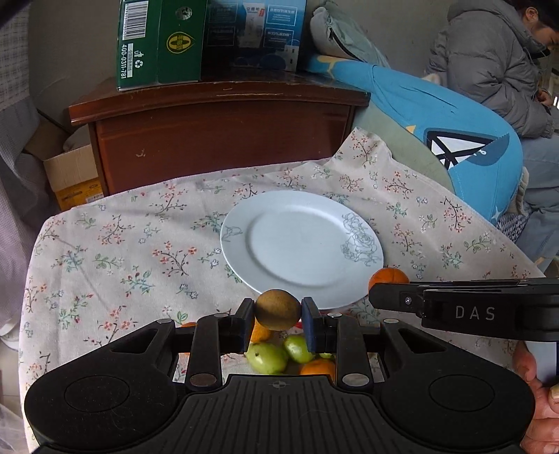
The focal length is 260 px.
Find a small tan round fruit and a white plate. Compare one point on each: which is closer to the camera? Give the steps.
Small tan round fruit: pixel (276, 308), depth ≈ 14.1 cm
White plate: pixel (301, 243), depth ≈ 32.5 cm
Depths: 14.1 < 32.5
Closer: small tan round fruit
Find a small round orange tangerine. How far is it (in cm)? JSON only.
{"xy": [387, 275], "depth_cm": 18.4}
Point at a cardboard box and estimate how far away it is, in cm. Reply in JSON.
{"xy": [160, 34], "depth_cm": 21.7}
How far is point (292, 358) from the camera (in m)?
0.21
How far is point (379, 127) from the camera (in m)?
0.42
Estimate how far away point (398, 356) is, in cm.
6.9
